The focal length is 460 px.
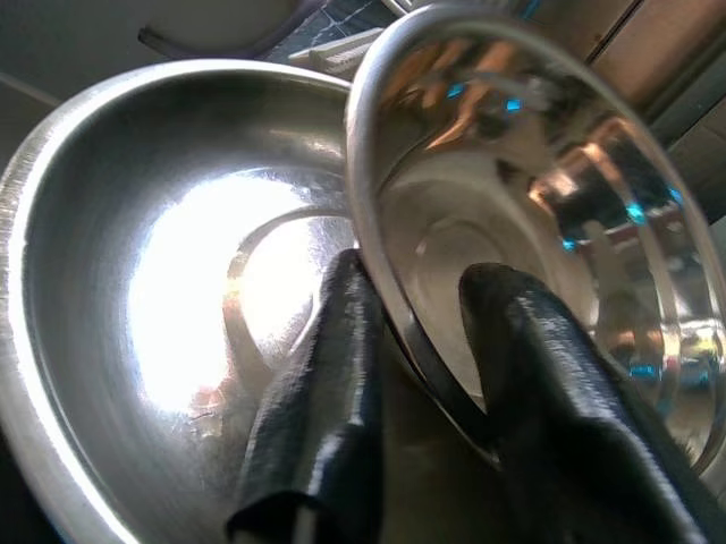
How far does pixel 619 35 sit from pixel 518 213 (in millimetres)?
75

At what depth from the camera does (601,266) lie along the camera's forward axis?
16.3cm

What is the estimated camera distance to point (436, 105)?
0.135 meters

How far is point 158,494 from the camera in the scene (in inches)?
3.18

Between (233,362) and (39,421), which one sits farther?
(233,362)

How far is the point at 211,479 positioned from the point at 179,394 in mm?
20

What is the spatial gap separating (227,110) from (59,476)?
0.114 metres

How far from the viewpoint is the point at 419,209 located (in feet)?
0.477

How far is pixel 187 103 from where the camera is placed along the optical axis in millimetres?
133

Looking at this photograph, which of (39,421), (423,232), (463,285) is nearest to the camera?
(39,421)

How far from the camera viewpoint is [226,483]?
3.53 inches

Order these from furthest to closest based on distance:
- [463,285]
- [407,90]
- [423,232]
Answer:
[423,232]
[407,90]
[463,285]

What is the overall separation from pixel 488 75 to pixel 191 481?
13.2 centimetres

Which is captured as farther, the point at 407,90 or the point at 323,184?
the point at 323,184

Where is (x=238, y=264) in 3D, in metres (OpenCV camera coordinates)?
(-0.035, 0.000, 0.127)

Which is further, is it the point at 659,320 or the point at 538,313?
the point at 659,320

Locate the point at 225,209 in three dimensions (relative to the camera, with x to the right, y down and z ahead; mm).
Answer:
(-42, -17, 137)

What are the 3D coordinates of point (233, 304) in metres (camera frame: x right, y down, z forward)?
(-0.035, 0.010, 0.120)

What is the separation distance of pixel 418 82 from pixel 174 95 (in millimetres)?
70

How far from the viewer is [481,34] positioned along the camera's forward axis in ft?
0.398

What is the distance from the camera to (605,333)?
6.25 inches

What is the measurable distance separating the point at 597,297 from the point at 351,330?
12.8 centimetres

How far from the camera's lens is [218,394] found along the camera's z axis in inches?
4.03
